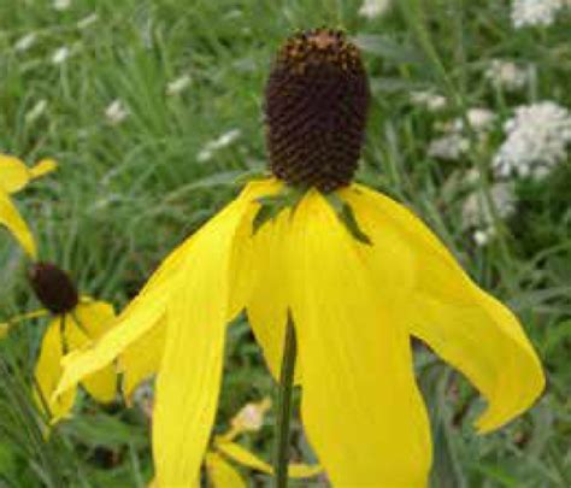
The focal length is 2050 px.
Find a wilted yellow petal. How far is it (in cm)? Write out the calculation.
Pixel: (463, 318)
Edge pixels: (364, 188), (525, 407)
Span in the image = sqrt((525 - 364)**2 + (407 - 188)**2) = 272 px
Real span ~ 3.4 cm
Depth = focal length * real span / span in the image = 2050 * 3.4 / 272 = 25.6 cm
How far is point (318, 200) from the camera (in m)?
0.259
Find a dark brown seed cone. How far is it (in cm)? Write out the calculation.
Pixel: (316, 110)
Edge pixels: (312, 186), (321, 29)
Span in the image = sqrt((321 - 312)**2 + (186 - 29)**2) = 157 px
Real span ~ 2.1 cm
Depth = focal length * real span / span in the image = 2050 * 2.1 / 157 = 27.4 cm
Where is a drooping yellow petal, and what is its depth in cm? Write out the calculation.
Pixel: (194, 351)
Edge pixels: (168, 486), (245, 192)
Span in the image = sqrt((245 - 168)**2 + (486 - 192)**2) = 304 px
Real span ~ 3.6 cm
Depth = focal length * real span / span in the image = 2050 * 3.6 / 304 = 24.3 cm
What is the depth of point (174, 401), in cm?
24.0
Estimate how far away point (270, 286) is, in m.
0.256
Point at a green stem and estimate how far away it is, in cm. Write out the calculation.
Pixel: (284, 406)
Edge pixels: (280, 487), (290, 316)
Span in the image = sqrt((290 - 280)**2 + (487 - 316)**2) = 171 px
Real span ~ 2.1 cm
Depth = focal length * real span / span in the image = 2050 * 2.1 / 171 = 25.2 cm
